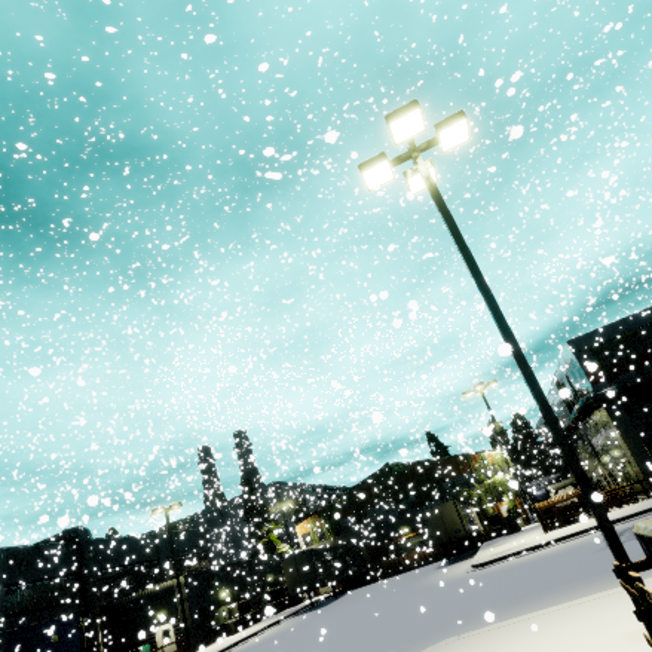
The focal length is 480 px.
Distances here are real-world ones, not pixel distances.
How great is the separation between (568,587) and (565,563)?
4.68 metres

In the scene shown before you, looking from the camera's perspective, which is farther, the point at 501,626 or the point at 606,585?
the point at 606,585

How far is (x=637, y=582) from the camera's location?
5200 millimetres

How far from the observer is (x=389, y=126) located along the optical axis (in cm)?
958

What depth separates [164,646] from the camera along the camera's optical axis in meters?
29.8

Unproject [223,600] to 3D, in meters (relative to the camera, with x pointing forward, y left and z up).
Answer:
(36.32, 7.98, -21.67)

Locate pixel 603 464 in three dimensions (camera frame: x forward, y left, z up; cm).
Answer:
(3828, -2322, -1157)

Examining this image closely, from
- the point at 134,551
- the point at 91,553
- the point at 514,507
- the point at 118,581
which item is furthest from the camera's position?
the point at 514,507

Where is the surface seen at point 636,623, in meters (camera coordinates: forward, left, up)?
(7.70, -5.35, -5.11)

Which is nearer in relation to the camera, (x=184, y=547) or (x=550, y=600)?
(x=550, y=600)

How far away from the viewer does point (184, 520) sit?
73.6 m

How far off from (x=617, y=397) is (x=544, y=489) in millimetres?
15039

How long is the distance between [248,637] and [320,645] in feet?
47.1

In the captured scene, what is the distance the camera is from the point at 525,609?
1253 cm

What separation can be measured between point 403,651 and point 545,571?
7.66m

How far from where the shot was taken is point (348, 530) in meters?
50.5

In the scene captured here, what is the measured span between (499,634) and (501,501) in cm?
4024

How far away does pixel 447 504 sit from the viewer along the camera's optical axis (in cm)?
3386

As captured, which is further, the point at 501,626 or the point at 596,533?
the point at 596,533

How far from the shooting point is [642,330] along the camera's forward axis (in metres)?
31.3

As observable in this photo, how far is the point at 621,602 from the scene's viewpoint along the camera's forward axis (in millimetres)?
9169

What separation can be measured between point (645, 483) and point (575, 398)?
33.2 feet

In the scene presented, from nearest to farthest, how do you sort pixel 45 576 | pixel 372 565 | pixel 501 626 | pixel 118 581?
pixel 501 626
pixel 45 576
pixel 118 581
pixel 372 565
